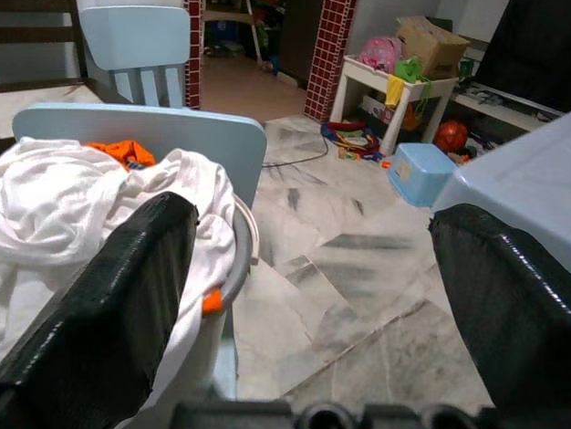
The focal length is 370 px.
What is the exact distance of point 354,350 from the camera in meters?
1.007

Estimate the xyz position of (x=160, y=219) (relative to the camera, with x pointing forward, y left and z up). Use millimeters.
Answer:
(78, 27, -1)

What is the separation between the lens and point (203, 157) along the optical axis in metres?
0.510

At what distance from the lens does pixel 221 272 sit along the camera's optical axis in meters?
0.379

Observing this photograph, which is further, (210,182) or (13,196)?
(210,182)

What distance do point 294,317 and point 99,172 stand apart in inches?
30.30

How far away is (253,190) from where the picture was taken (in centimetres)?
62.4

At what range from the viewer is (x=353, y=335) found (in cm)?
104.3

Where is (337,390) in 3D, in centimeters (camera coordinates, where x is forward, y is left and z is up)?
(91.3, -12.6, -43.1)

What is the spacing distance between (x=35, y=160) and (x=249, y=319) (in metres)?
0.747

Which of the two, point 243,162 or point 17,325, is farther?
point 243,162

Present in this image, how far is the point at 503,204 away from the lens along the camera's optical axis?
0.891 ft

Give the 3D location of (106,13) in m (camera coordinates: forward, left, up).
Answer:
(1.123, 0.552, 0.619)

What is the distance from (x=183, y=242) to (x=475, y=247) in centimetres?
6.6

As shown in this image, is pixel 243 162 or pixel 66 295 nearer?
pixel 66 295

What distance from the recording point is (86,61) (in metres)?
1.115

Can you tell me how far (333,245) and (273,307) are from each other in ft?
1.178

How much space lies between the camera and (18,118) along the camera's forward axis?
519 millimetres

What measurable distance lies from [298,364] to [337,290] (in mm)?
290

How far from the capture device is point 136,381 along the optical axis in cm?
7.0

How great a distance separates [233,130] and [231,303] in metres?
0.308

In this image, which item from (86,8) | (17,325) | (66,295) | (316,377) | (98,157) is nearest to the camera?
(66,295)

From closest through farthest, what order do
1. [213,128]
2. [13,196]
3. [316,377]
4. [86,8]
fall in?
[13,196] → [213,128] → [316,377] → [86,8]
